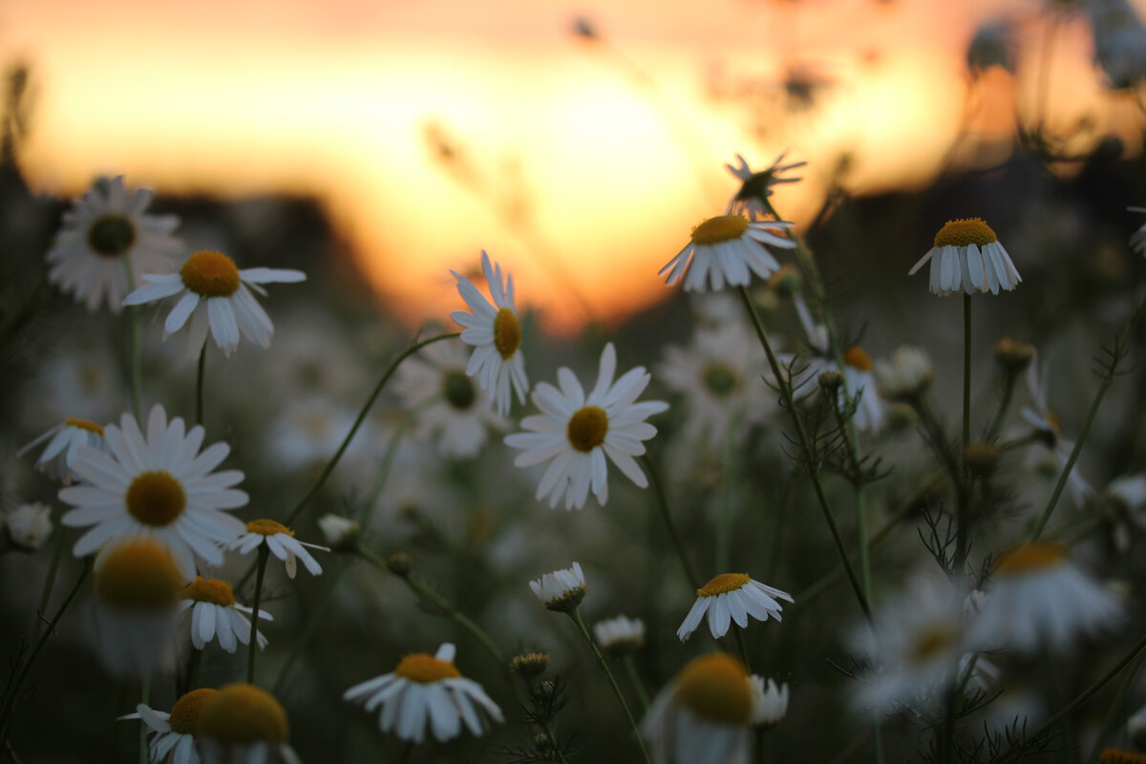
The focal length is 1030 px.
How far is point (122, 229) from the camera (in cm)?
22.9
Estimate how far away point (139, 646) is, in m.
0.132
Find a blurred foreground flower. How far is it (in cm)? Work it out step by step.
Pixel: (216, 300)
Opposite edges: (126, 298), (305, 280)
Apparent size = √((305 - 126)² + (298 - 280)²) = 180 px
True size ≈ 3.4 cm
Distance from the camera = focal length × true size / apparent size = 1030 × 3.4 / 180 = 19.5 cm
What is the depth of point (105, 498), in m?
0.162
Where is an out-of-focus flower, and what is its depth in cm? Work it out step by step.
Pixel: (156, 492)
Opposite edges: (62, 489), (245, 503)
Apparent size = √((245 - 62)² + (503 - 489)²) = 184 px
True size ≈ 2.9 cm
Distance from the camera = focal length × true size / apparent size = 1030 × 2.9 / 184 = 16.2 cm
